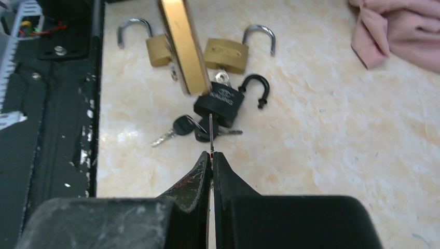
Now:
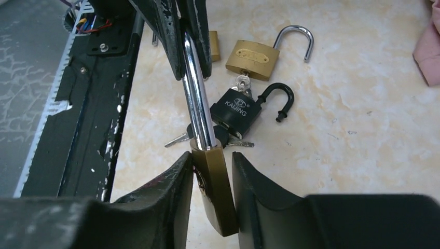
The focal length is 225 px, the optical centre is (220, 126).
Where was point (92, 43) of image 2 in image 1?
[43, 47]
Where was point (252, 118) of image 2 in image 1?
[238, 106]
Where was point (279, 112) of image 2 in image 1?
[259, 100]
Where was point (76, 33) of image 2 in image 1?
[19, 37]
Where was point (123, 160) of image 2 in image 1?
[104, 167]
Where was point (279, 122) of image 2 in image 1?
[261, 108]
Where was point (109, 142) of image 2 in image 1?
[83, 151]
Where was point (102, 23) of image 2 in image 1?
[54, 25]
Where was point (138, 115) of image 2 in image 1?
[114, 119]
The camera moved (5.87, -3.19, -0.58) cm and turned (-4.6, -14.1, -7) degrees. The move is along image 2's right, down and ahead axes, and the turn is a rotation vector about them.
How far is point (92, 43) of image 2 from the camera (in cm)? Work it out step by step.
In image 1: (43, 47)
Lens distortion: small
Corrected for the turn = (43, 47) rotated by (4.6, 14.1, 7) degrees = (126, 23)
Shift in x = 126 - 92 = 34 px
Pixels from centre = 126 - 220 = -94 px
Depth = (focal length × move right - pixels from centre × move ahead) / shift = (225 × 5.87 - (-94) × (-0.58)) / 34 = (1320.75 - 54.52) / 34 = 1266.23 / 34 = 37.2 cm
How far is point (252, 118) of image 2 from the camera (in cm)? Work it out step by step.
In image 1: (238, 106)
Lens distortion: small
Corrected for the turn = (238, 106) rotated by (4.6, 14.1, 7) degrees = (300, 92)
Shift in x = 300 - 252 = 48 px
Pixels from centre = 300 - 220 = 80 px
Depth = (focal length × move right - pixels from centre × move ahead) / shift = (225 × 5.87 - 80 × (-0.58)) / 48 = (1320.75 - (-46.4)) / 48 = 1367.15 / 48 = 28.5 cm
